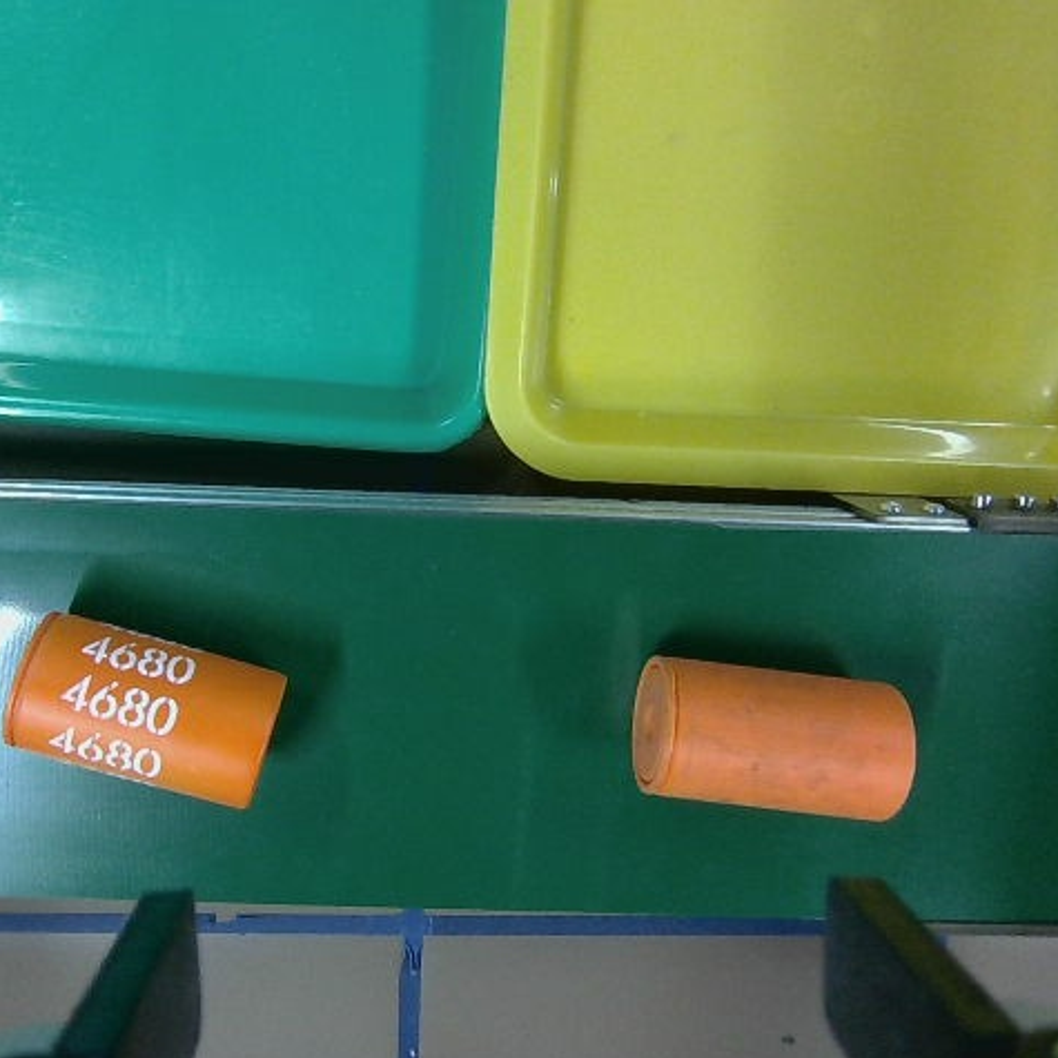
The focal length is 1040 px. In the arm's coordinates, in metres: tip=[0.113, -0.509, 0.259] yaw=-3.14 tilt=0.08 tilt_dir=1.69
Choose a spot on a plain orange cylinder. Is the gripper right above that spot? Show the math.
Plain orange cylinder: at (722, 733)
Going straight down, the gripper lands at: (458, 599)
Offset right in the image: about 0.083 m
Offset up in the image: about -0.039 m
Image right, in the arm's axes = (cos(yaw), sin(yaw)) = (cos(-3.14), sin(-3.14)) = (-1.000, -0.002)
Image up, in the arm's axes = (-sin(yaw), cos(yaw)) = (0.002, -1.000)
Move = offset right * image right + offset up * image up = 0.083 * (-1.000, -0.002) + (-0.039) * (0.002, -1.000) = (-0.083, 0.039) m
Target = tip + move = (0.113, -0.509) + (-0.083, 0.039) = (0.030, -0.470) m
Distance to move = sqrt((-0.083)^2 + 0.039^2) = 0.092 m
Lined up (within 0.02 m)? 0.092 >= 0.02, so no
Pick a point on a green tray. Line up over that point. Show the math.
Green tray: at (172, 217)
Going straight down, the gripper lands at: (458, 599)
Offset right in the image: about -0.102 m
Offset up in the image: about 0.133 m
Image right, in the arm's axes = (cos(yaw), sin(yaw)) = (cos(-3.14), sin(-3.14)) = (-1.000, -0.002)
Image up, in the arm's axes = (-sin(yaw), cos(yaw)) = (0.002, -1.000)
Move = offset right * image right + offset up * image up = -0.102 * (-1.000, -0.002) + 0.133 * (0.002, -1.000) = (0.102, -0.133) m
Target = tip + move = (0.113, -0.509) + (0.102, -0.133) = (0.215, -0.642) m
Distance to move = sqrt(0.102^2 + (-0.133)^2) = 0.168 m
Lined up before moving (within 0.02 m)? 0.168 >= 0.02, so no
